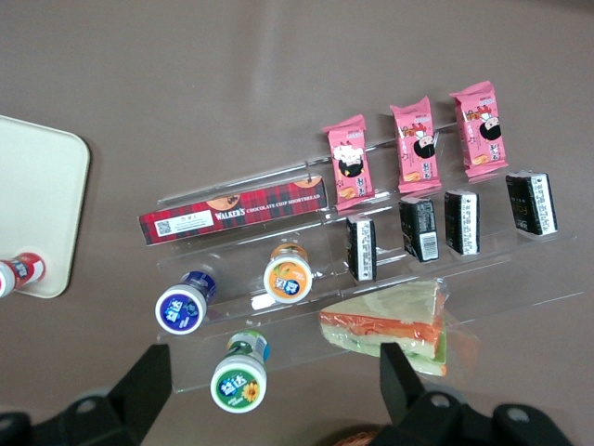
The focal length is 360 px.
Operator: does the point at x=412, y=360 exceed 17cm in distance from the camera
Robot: Yes.
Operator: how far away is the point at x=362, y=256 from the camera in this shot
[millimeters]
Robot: Around 429mm.
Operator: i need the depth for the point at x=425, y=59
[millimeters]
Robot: Around 537mm.
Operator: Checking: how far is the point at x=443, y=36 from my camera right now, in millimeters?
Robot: Around 533mm.
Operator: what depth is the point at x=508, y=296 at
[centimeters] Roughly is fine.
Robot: Around 59cm.
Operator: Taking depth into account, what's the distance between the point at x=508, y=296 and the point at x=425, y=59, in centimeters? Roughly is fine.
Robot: Around 40cm.
